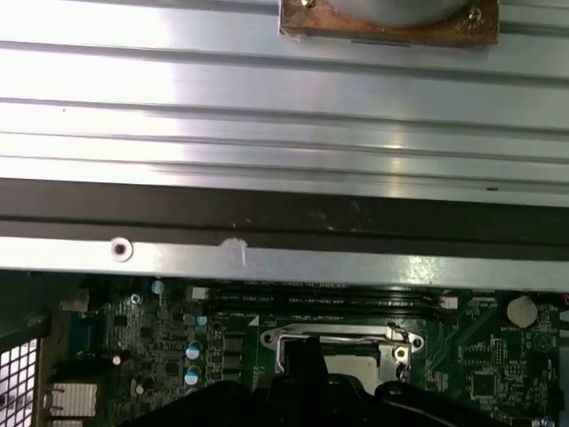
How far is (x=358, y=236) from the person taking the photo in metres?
0.072

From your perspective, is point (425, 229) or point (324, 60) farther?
point (324, 60)

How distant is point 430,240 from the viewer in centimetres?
7.3

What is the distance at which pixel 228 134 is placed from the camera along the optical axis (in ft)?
0.815

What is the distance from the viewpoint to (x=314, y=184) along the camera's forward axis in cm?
25.1

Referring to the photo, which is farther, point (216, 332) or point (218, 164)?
point (218, 164)

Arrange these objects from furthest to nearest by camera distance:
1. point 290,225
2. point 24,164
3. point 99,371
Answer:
point 24,164 > point 99,371 > point 290,225

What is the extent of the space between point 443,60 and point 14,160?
0.312m

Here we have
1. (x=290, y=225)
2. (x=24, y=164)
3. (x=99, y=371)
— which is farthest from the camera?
(x=24, y=164)

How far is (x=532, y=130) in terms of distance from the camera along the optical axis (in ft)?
0.854

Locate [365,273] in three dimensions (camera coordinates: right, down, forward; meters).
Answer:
(0.017, 0.012, 0.073)

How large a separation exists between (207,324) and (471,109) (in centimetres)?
23.9

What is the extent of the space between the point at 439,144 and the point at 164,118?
198 mm

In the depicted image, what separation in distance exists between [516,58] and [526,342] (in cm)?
20.3

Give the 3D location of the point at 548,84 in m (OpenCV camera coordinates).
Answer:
(0.199, -0.099, 0.261)

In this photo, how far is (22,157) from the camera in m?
0.240

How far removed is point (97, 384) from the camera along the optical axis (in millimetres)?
184

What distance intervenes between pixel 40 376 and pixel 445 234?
0.204 meters

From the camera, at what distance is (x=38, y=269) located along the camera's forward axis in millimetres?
70

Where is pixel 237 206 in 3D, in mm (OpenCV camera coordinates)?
(-9, -2, 71)

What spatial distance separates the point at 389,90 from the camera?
25.5 centimetres

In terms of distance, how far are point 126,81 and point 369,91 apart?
172mm

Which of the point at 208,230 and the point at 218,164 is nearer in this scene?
the point at 208,230
